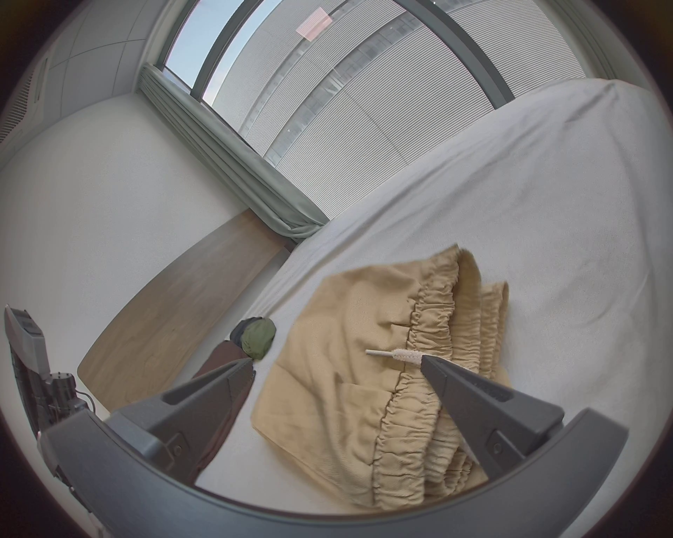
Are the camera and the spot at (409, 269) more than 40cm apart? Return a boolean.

False

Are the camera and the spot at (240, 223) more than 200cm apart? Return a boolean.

False

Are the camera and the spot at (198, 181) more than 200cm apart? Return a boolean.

False

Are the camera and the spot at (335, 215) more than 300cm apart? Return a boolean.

False

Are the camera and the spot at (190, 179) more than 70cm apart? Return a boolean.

True

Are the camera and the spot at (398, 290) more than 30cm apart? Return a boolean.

False

